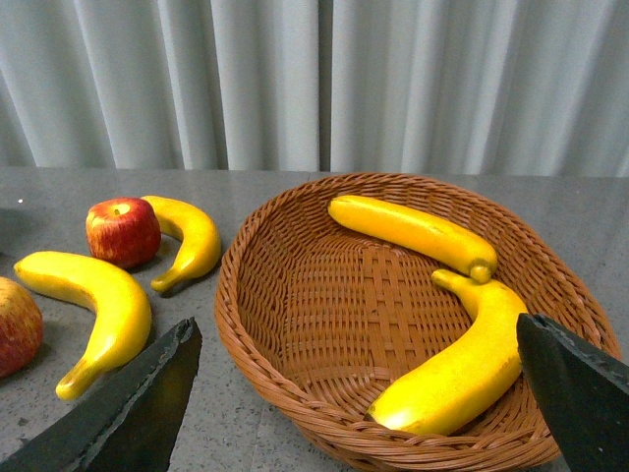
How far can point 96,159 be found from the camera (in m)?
0.678

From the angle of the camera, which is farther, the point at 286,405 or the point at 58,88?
the point at 58,88

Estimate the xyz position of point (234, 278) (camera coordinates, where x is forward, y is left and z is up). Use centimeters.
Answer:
(26.9, 5.5, -2.6)

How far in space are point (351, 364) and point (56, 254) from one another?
0.945 feet

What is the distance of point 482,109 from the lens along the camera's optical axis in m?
0.600

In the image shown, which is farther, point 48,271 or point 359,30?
point 359,30

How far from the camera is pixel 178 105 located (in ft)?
2.001

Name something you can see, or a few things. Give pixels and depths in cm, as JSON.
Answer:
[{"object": "curved banana", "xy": [462, 364], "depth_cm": 23.3}, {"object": "straight banana", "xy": [412, 232], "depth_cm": 37.6}]

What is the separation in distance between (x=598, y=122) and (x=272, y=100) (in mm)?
519

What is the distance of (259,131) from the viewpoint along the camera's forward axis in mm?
645

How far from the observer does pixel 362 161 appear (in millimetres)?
660

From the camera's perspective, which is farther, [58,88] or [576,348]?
[58,88]

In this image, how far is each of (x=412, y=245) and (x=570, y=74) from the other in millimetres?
424

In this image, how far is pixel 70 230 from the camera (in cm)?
46.8

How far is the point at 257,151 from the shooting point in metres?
0.655

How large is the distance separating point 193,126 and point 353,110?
25.7 centimetres

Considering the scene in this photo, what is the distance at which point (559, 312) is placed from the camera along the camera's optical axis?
0.890ft

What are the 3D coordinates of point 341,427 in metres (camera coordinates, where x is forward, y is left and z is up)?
(0.173, -0.012, -0.083)
